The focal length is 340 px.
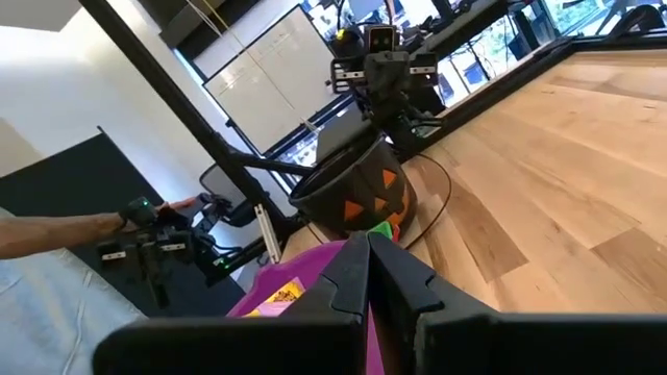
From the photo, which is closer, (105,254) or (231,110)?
(105,254)

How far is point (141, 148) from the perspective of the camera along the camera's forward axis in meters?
2.779

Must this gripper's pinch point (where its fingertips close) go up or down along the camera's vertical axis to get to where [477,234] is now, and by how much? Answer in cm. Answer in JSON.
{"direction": "down", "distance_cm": 3.5}

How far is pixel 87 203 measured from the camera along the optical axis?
188.9 centimetres

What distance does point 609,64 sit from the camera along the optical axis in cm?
52.9

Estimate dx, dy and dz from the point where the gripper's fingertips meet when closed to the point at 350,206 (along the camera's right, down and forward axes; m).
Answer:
(0.003, 0.005, 0.334)

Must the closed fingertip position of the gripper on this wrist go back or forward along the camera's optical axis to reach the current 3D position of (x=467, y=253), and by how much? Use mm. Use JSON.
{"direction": "forward", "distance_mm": 268}

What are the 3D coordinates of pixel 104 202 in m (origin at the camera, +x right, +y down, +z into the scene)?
(-1.360, 0.081, 1.934)

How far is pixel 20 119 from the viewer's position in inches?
80.21

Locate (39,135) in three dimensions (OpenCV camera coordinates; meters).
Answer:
(-1.865, -0.326, 2.071)

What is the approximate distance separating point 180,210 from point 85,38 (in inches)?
114.86

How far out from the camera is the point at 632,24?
1.755 feet

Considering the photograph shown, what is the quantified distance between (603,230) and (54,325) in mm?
2320

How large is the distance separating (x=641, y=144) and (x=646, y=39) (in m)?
0.275

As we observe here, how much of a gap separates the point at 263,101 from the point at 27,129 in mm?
1776

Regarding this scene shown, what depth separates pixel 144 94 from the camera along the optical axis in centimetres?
293.1

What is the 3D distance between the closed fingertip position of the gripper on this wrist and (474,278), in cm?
27.2

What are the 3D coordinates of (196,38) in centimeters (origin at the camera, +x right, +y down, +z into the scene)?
(-142.7, -149.3, 332.9)

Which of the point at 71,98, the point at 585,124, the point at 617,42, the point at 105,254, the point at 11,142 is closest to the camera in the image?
the point at 585,124

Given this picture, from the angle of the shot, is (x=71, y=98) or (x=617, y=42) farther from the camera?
(x=71, y=98)

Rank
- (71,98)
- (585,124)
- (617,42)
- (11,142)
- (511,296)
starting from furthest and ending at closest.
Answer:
(71,98) > (11,142) > (617,42) > (585,124) > (511,296)

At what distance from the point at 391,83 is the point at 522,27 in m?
2.632

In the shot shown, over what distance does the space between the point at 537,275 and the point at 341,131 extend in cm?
94.4

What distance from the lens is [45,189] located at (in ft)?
5.887

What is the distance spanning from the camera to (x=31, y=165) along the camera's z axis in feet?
5.851

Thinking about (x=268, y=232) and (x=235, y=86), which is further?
(x=235, y=86)

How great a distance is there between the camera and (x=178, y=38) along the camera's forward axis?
327.8 centimetres
